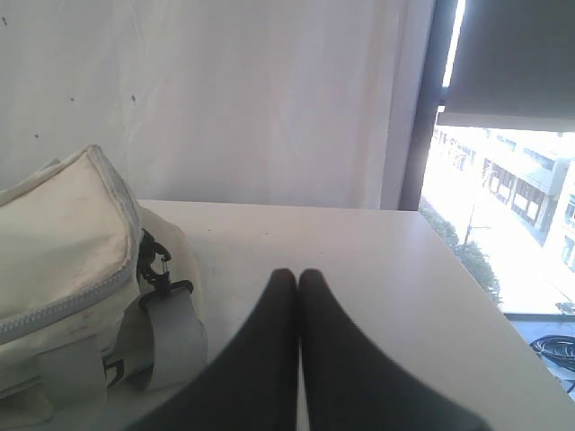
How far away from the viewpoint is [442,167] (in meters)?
1.372

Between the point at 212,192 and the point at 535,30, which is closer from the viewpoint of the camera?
the point at 212,192

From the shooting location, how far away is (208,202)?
0.804m

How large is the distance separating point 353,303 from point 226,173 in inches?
14.79

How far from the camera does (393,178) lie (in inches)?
40.64

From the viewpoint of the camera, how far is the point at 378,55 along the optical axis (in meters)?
0.743

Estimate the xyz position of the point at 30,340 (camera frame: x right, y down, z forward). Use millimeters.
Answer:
(-174, 98, 305)

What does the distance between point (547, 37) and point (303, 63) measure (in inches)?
25.19

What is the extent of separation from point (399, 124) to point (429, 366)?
650mm

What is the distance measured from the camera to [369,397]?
0.208 ft

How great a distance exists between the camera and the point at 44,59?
2.295 ft

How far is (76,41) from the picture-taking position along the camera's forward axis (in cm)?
69.4

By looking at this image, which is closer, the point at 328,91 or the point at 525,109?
the point at 328,91

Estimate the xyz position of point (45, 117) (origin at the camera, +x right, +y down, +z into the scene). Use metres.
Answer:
(-0.393, -0.129, 0.729)

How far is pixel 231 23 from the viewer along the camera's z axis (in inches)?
27.72

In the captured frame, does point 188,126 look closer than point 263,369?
No

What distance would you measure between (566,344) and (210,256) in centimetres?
142.9

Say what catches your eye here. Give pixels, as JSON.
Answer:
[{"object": "window", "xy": [504, 206]}]
